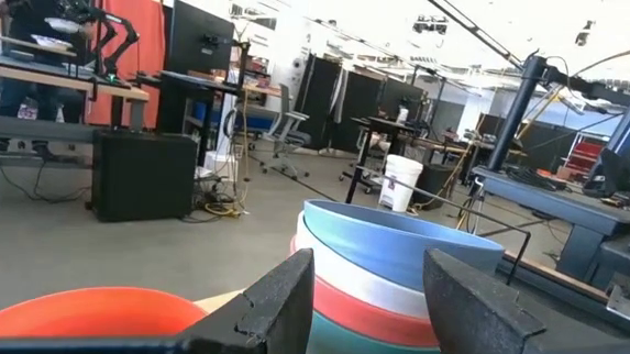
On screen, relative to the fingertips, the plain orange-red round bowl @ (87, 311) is lower.
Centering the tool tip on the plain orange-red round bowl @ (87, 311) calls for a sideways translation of 0.149 m to the left.
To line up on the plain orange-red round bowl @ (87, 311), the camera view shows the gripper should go down.
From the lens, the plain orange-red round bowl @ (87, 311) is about 0.195 m away.
